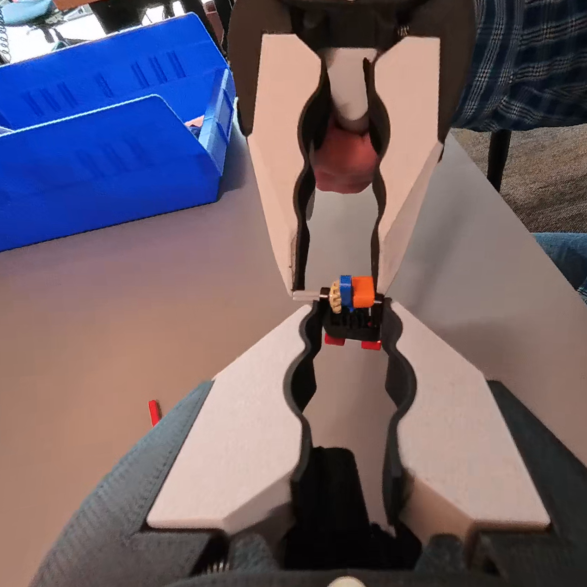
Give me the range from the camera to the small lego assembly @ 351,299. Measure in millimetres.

141 millimetres.

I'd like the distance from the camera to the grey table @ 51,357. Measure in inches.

12.6 inches.

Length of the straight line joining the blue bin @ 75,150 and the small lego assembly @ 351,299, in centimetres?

31.9 centimetres.

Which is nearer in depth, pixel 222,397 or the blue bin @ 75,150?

Pixel 222,397.

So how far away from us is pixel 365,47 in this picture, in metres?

0.173 metres.

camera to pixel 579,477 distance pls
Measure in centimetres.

5.8 centimetres.

